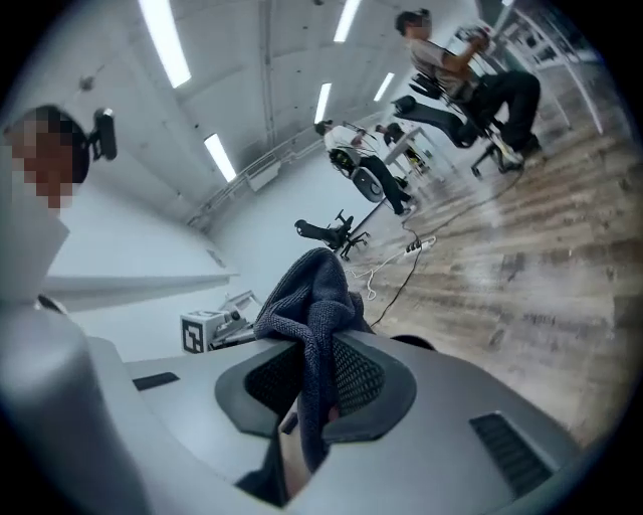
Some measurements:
I want to know how far pixel (408,220) is from the camera.
(1) 0.83 m
(2) 1.60 m
Answer:
2
How far is pixel (299,249) from where the picture was taken?
(1) 3.83 m
(2) 2.00 m
Answer:
1
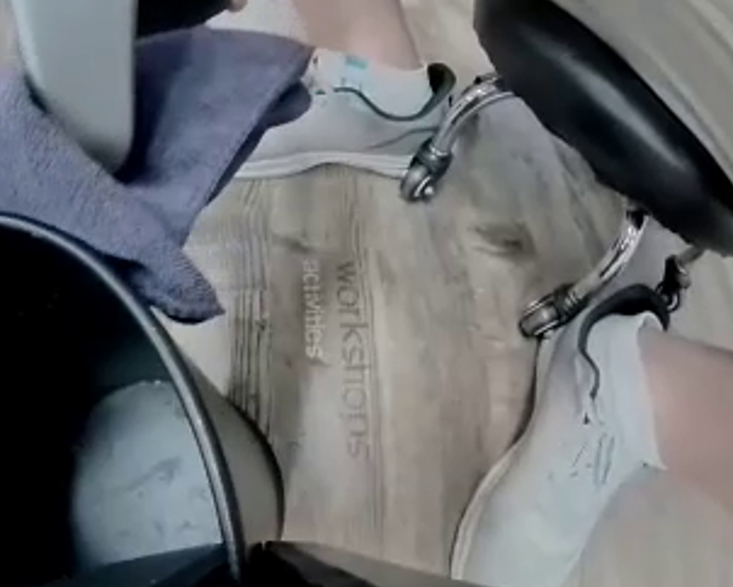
I want to know how far pixel (168,86) is from the camera.
(1) 0.11 m
(2) 0.16 m
Answer:
1
How far is pixel (498,289) from where the picture was taken?
(1) 0.60 m
(2) 0.27 m
(3) 0.40 m
Answer:
3
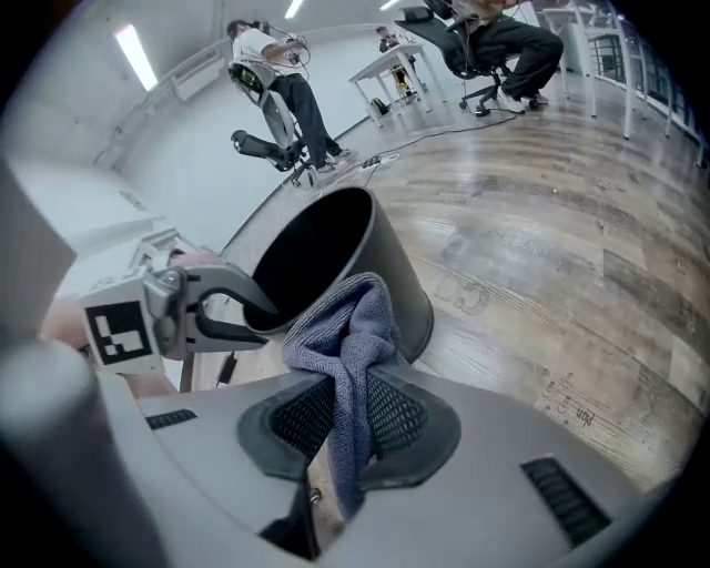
I want to know how far pixel (446,175) is from the camera.
(1) 0.52 m
(2) 0.32 m
Answer:
1
How far is pixel (275,166) from where the picture was taken?
(1) 1.83 m
(2) 2.90 m
Answer:
1
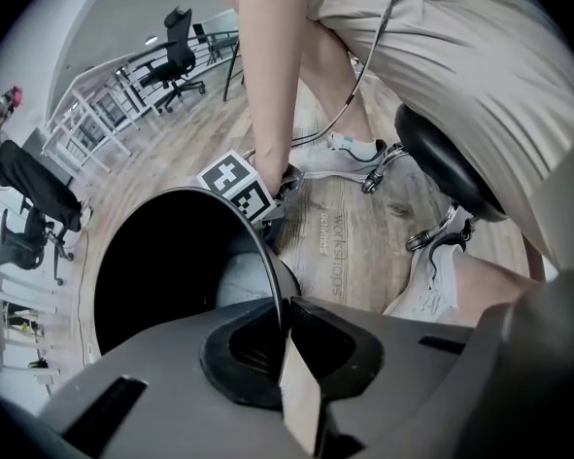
I want to know how far pixel (283,212) is from the camera.
(1) 0.25 m
(2) 0.48 m
(3) 0.13 m
(4) 0.07 m
Answer:
1
How far is pixel (264,230) from where the picture was taken?
(1) 0.41 m
(2) 0.28 m
Answer:
2
